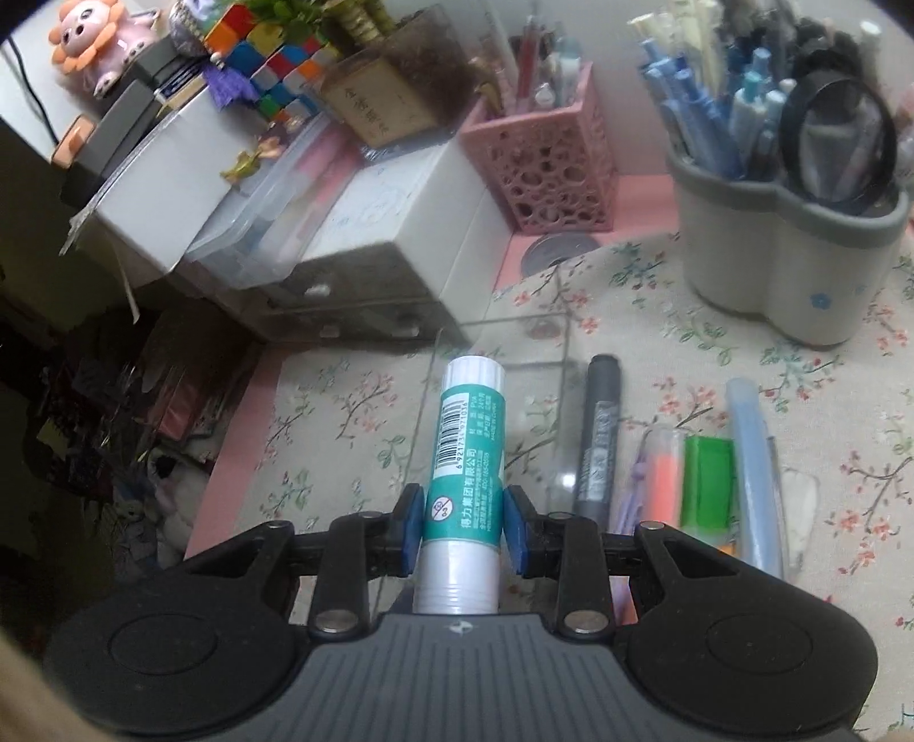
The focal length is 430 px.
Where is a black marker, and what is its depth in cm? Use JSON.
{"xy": [597, 434], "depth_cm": 19.2}
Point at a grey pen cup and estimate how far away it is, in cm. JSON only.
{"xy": [788, 263], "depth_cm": 14.0}
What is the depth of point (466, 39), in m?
0.20
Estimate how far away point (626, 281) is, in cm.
23.6
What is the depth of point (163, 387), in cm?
46.7
